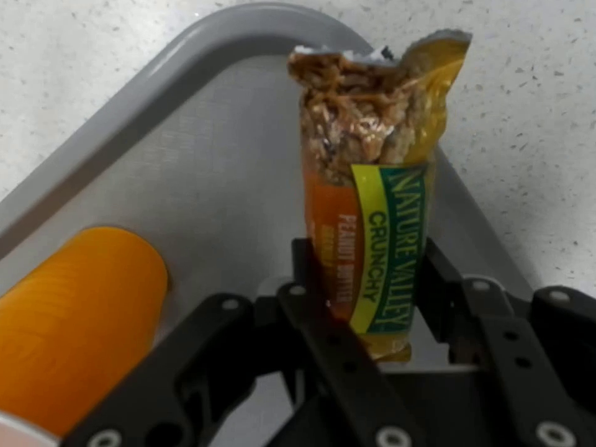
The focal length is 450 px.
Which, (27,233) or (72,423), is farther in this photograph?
(27,233)

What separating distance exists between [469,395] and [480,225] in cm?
13.1

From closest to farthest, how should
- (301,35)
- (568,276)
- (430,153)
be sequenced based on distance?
1. (430,153)
2. (301,35)
3. (568,276)

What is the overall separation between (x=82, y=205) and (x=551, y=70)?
22.1 cm

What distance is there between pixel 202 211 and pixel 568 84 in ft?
0.560

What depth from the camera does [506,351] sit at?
92 millimetres

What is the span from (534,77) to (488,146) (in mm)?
33

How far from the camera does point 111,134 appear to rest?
0.619 feet

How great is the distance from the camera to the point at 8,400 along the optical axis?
0.122 m

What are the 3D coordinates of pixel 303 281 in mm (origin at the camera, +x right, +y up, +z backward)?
(2, -17, -132)

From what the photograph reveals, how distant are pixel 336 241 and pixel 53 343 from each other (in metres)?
0.100

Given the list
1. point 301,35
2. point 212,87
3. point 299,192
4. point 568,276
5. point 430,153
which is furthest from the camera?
point 568,276

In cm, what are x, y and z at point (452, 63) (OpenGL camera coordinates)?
(3.9, 4.1, -11.8)

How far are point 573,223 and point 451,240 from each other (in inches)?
2.34

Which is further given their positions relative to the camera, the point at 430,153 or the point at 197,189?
the point at 197,189

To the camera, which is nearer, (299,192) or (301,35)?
(301,35)

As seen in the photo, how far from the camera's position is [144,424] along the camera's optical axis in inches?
3.13

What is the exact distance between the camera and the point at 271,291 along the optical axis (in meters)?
0.133

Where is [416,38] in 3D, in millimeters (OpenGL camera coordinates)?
(47, 75, -184)

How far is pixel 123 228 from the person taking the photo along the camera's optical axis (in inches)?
9.03

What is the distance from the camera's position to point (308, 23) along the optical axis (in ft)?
0.542

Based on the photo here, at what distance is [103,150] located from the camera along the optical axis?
0.645 ft

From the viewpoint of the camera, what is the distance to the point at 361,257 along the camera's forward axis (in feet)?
0.462
